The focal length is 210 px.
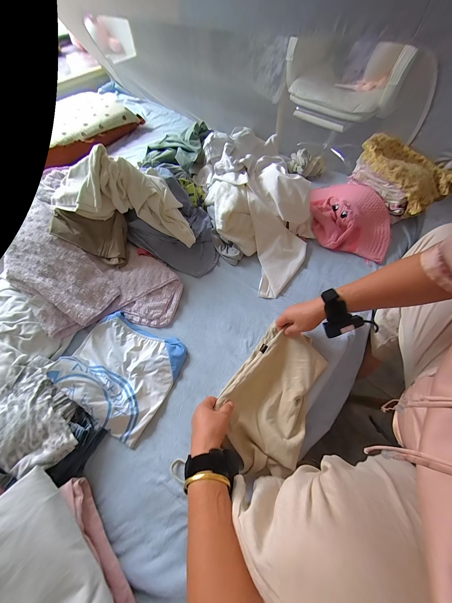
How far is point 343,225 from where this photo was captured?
23.73 inches

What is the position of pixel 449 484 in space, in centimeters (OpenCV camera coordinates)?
(16.3, 13.4, 15.5)

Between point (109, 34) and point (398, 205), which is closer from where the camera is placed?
point (398, 205)

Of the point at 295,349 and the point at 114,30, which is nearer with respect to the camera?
the point at 295,349

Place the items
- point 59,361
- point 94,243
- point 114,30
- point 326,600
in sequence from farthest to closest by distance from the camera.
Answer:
1. point 114,30
2. point 94,243
3. point 59,361
4. point 326,600

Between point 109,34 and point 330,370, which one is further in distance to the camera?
point 109,34

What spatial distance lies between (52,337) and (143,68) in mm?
1264

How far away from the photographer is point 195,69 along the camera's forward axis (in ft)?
2.984

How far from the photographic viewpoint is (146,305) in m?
0.568

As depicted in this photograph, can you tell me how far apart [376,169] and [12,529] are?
3.442ft

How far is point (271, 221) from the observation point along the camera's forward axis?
620mm

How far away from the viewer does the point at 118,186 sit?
0.550 metres

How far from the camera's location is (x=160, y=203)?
0.594 metres

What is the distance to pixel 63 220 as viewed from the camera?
581 mm

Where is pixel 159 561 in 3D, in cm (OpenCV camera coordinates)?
(-10.9, 42.7, 34.9)

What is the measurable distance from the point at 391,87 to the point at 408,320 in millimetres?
1276

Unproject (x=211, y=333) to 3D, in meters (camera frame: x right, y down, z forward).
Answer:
(-0.037, 0.082, 0.551)

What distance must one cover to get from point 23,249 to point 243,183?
1.981 feet

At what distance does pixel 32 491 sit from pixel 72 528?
0.082 m

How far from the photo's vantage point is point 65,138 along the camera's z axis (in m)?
0.830

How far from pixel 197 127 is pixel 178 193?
0.799ft

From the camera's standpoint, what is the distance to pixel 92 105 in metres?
0.938

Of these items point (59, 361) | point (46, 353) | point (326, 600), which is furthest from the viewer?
point (46, 353)
